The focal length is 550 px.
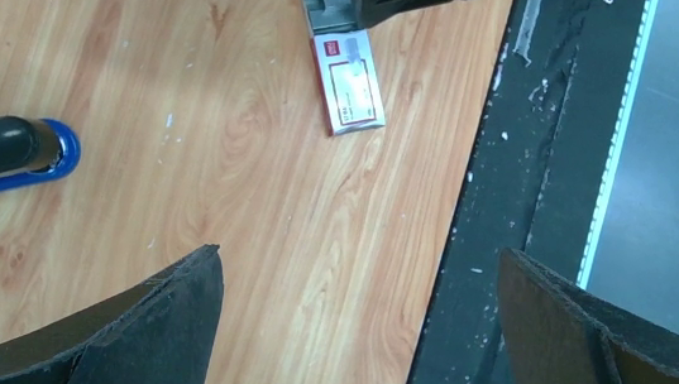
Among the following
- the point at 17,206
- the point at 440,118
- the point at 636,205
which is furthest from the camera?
the point at 636,205

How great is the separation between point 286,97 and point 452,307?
0.20 m

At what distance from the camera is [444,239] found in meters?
0.41

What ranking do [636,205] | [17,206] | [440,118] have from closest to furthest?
1. [17,206]
2. [440,118]
3. [636,205]

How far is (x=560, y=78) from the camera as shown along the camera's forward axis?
0.43 m

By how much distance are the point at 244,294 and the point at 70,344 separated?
0.950ft

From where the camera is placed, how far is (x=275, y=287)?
1.226ft

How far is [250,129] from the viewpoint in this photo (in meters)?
0.37

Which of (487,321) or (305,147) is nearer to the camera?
(305,147)

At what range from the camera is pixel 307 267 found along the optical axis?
380 mm

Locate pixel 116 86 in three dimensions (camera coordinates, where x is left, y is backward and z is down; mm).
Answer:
(139, -348, -66)

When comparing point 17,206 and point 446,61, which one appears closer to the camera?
point 17,206

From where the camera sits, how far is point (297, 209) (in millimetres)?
378

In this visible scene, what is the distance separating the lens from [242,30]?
369 millimetres

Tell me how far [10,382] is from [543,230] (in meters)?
0.41

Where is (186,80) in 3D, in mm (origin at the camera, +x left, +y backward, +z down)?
(99, -359, -72)

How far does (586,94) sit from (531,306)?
372mm

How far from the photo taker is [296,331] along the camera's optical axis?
378 mm

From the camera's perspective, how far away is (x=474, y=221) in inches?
16.24

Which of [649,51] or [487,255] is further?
[649,51]

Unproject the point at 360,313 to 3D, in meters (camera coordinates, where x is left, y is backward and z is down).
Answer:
(-0.016, -0.390, 0.087)

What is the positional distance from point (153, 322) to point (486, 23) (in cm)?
38.2

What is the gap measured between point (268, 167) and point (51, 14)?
0.526ft
